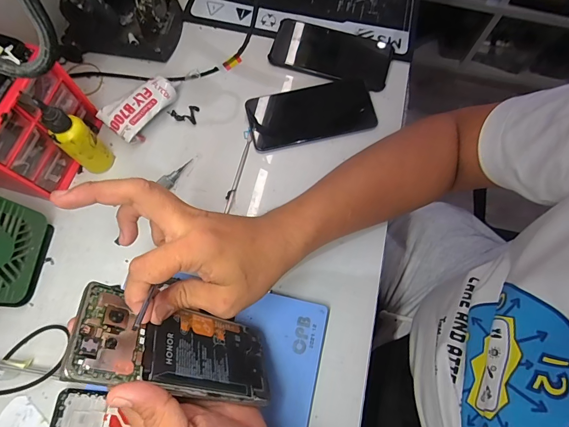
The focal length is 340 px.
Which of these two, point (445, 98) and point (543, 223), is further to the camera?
point (445, 98)

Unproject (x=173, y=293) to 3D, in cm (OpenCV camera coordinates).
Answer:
(-8.7, 6.3, 26.6)

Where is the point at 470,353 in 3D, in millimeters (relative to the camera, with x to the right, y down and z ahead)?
(188, 142, 342)

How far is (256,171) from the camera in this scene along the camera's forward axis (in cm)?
41.9

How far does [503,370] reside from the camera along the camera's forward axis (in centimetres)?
26.9

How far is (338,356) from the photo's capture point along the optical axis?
1.172ft

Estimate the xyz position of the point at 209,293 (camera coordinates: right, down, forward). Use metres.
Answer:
(-0.059, 0.062, 0.262)

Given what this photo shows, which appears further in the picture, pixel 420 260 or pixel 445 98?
pixel 445 98

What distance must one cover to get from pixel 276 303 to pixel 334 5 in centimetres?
44.5

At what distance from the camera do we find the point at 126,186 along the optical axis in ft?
0.76

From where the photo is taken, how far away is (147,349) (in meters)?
0.24

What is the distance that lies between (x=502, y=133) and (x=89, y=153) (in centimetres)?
42.6

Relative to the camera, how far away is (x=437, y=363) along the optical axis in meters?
0.37

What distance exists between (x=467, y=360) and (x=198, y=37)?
21.03 inches

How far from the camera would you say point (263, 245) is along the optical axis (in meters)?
0.27

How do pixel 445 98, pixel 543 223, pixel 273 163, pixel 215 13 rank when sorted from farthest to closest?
pixel 445 98, pixel 215 13, pixel 273 163, pixel 543 223

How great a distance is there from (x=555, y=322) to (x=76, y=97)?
516 millimetres

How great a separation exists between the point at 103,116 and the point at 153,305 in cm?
27.9

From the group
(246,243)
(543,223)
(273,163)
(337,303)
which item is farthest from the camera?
(273,163)

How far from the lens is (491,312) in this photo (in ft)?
1.14

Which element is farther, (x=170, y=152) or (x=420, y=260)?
(x=420, y=260)

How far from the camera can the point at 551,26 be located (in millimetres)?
1300

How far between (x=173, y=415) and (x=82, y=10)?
43.7 cm
